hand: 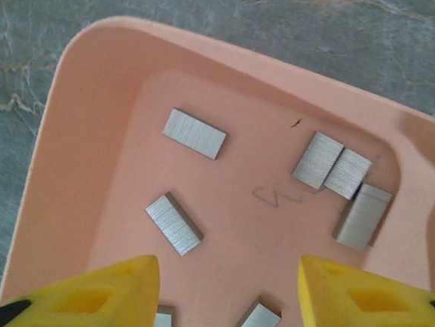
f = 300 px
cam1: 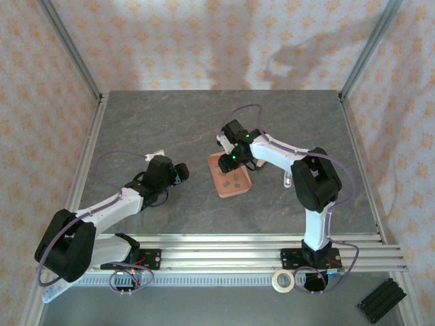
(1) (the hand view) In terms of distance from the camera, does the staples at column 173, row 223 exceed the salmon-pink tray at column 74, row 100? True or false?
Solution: True.
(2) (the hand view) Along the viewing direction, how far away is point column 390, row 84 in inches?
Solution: 4.5 in.
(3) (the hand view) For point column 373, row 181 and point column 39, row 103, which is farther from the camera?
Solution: Point column 39, row 103.
